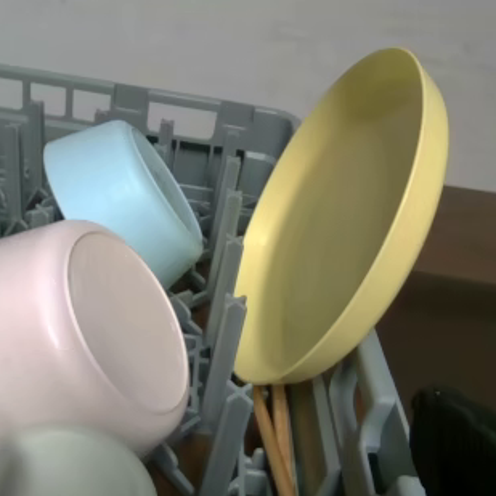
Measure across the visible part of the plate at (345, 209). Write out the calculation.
Physical size ~ 16.0 cm
Edge pixels: (260, 383), (420, 64)
Apparent size = sqrt((420 - 260)**2 + (383 - 64)**2) = 357 px
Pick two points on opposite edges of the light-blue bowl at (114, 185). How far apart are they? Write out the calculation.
Physical size ~ 10.3 cm
Edge pixels: (76, 132), (175, 280)
Apparent size = sqrt((175 - 76)**2 + (280 - 132)**2) = 178 px
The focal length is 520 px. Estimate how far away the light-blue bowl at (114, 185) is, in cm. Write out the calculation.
Depth = focal length * physical size / apparent size = 520 * 10.3 / 178 = 30.1 cm
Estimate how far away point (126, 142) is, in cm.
29.3
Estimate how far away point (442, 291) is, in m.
0.430
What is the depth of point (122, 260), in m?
0.234
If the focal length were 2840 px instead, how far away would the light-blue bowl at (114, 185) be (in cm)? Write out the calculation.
Depth = focal length * physical size / apparent size = 2840 * 10.3 / 178 = 164.3 cm
